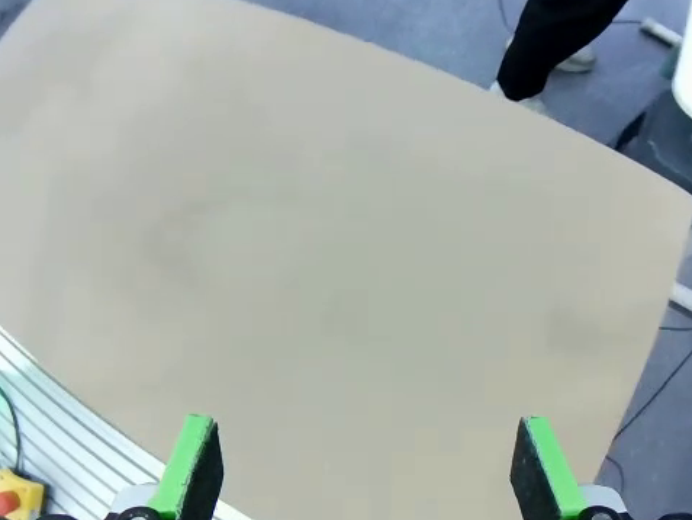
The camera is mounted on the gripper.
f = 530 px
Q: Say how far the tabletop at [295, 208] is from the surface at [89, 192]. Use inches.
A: Just about 12.1 in.
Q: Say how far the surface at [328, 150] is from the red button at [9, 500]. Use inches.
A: Just about 27.6 in.
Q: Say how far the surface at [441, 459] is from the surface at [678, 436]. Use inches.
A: Just about 46.0 in.
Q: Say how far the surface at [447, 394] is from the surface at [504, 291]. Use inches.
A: Just about 5.2 in.
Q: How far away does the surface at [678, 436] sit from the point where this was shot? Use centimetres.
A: About 126.1 cm.
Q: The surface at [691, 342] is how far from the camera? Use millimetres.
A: Approximately 1328 mm.
